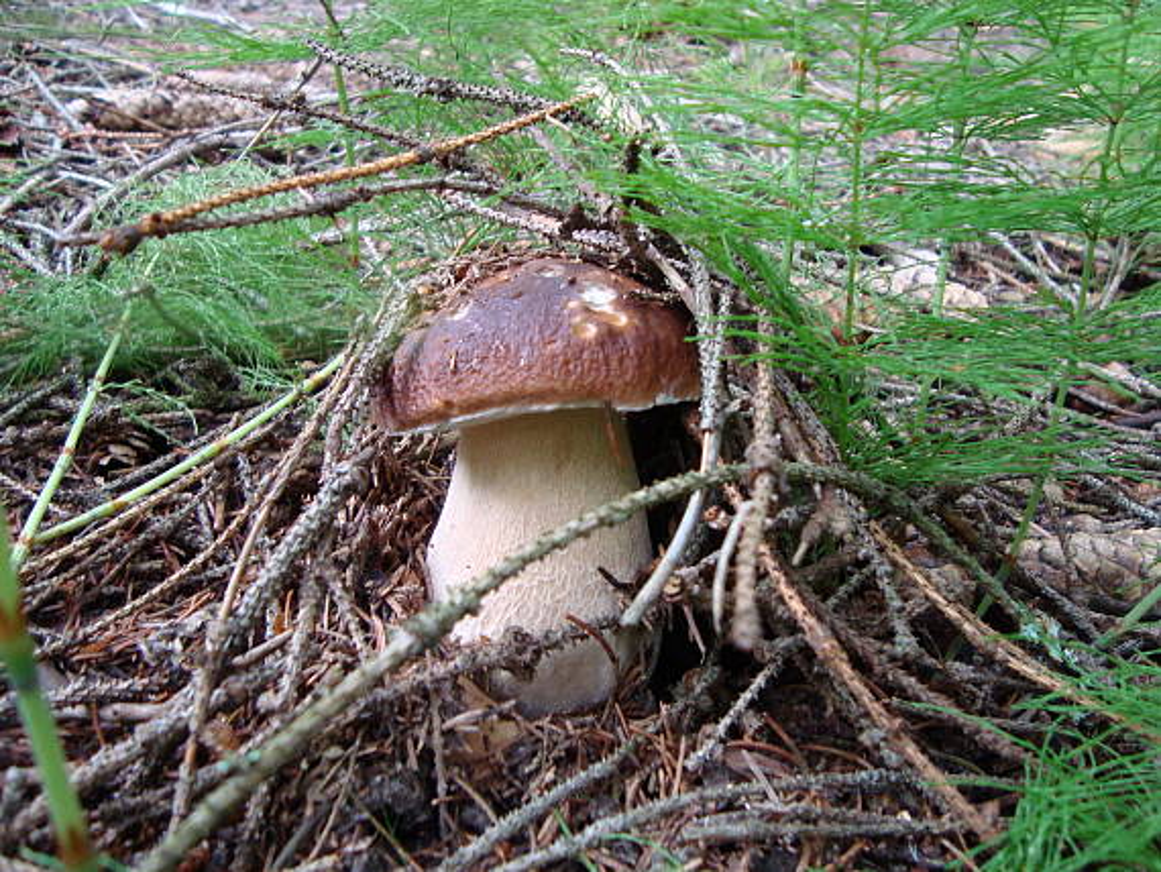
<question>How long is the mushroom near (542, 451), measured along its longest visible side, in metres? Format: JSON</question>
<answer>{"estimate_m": 0.129}</answer>
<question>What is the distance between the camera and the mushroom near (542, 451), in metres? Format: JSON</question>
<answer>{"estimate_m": 0.288}</answer>
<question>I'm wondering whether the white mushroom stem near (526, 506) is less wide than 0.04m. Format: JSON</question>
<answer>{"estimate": false}</answer>
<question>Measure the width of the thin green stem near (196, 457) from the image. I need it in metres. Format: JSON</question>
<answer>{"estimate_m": 0.003}</answer>
